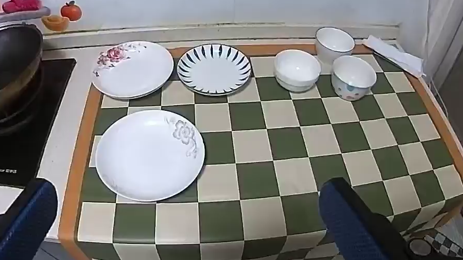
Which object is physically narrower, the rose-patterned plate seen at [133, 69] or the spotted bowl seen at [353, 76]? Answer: spotted bowl
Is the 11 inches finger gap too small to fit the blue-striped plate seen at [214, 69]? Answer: no
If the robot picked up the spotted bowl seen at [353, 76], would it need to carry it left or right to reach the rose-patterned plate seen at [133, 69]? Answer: left
